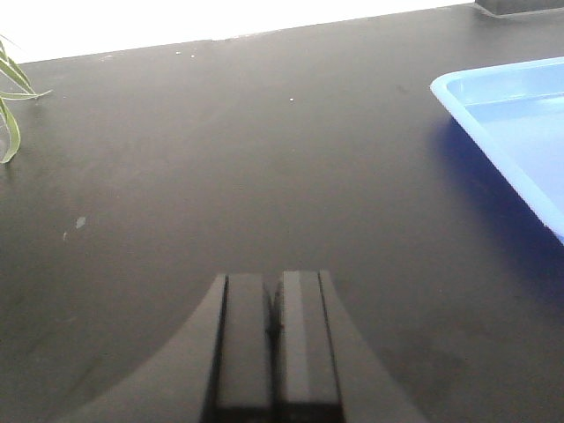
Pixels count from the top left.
(1) Compare the depth of the point at (85, 409) and the point at (183, 116); which is closer to the camera?
Solution: point at (85, 409)
(2) how far away is the point at (482, 115) from the camera in this shot
(in inches) A rough figure will do.
Solution: 17
(3) Give the range difference of the point at (244, 115) relative to the point at (448, 214). (in inches) A rough figure will do.
Solution: 7
(4) What's the camera depth reading for the point at (418, 21)? (in inches) A rough figure will do.
Solution: 27
